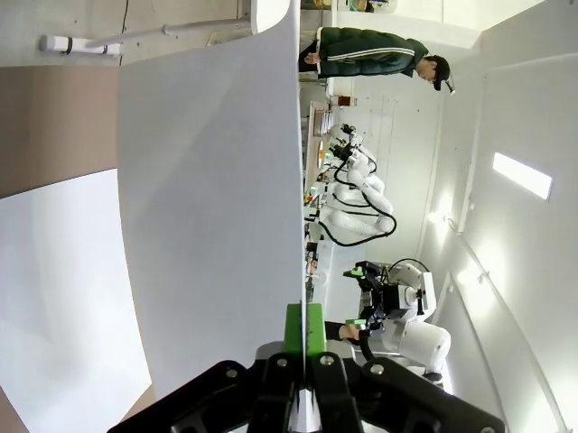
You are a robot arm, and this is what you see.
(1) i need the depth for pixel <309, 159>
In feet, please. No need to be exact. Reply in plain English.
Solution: Pixel <309, 159> appears at a camera distance of 7 feet.
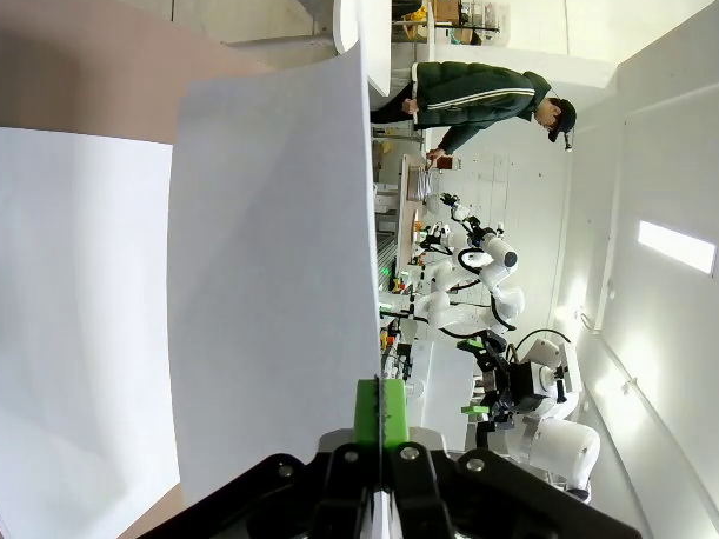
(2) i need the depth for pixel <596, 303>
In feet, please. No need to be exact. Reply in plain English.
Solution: Pixel <596, 303> appears at a camera distance of 11 feet.
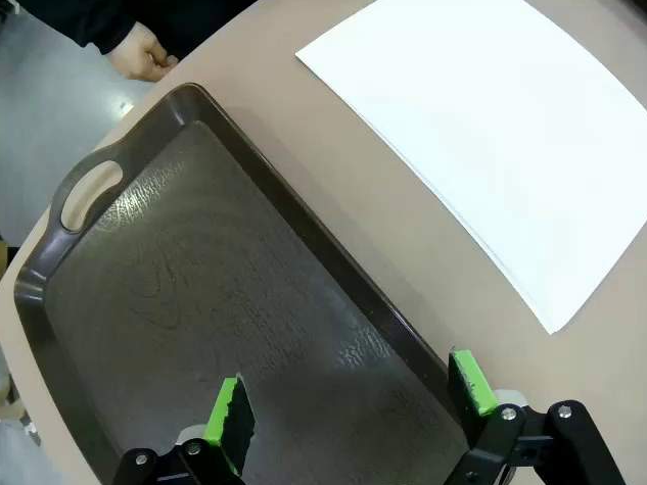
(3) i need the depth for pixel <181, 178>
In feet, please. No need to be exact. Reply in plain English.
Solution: Pixel <181, 178> appears at a camera distance of 1 foot.
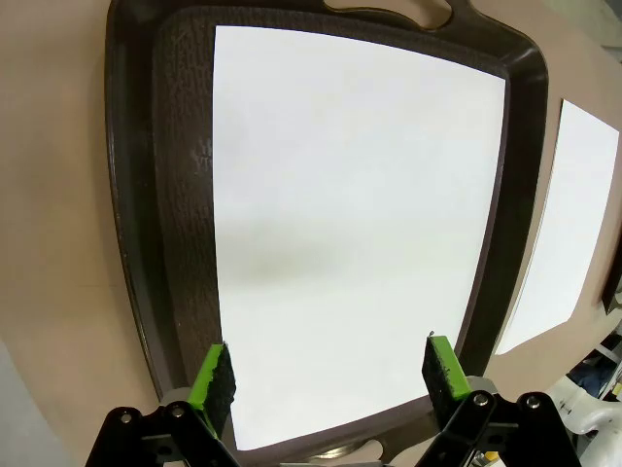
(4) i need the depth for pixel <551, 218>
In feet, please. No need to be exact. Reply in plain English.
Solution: Pixel <551, 218> appears at a camera distance of 1 foot.
